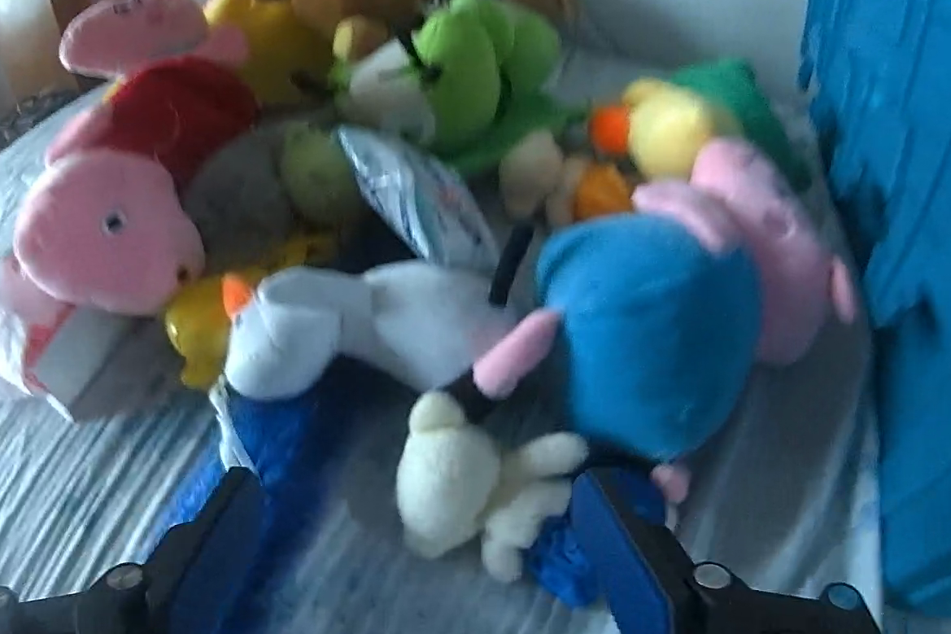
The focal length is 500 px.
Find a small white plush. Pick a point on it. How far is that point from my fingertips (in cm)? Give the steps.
Where the fingertips would meet: at (422, 477), depth ~ 12.9 cm
Small white plush: at (462, 486), depth ~ 17.0 cm
Ahead = object depth - fingertip depth = 17.0 - 12.9 = 4.1 cm
Right of the fingertips ~ 1.4 cm
Down from the fingertips ~ 1.5 cm
Distance = sqrt(ahead**2 + right**2 + down**2) = sqrt(4.1**2 + 1.4**2 + 1.5**2) = 4.6 cm
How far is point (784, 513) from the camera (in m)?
0.178
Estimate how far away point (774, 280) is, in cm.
18.7
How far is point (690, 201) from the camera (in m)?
0.193
